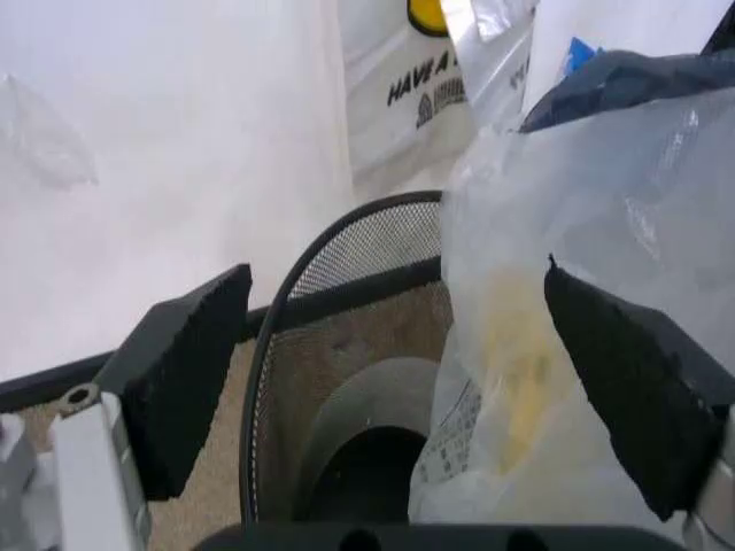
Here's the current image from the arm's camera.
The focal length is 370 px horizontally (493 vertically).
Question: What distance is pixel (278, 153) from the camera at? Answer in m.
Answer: ~0.44m

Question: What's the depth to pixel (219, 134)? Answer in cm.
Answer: ~40cm

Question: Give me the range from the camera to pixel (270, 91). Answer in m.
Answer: ~0.39m

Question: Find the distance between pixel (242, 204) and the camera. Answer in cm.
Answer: ~46cm

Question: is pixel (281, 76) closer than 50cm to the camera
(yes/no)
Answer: yes

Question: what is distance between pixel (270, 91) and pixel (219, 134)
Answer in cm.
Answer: ~6cm

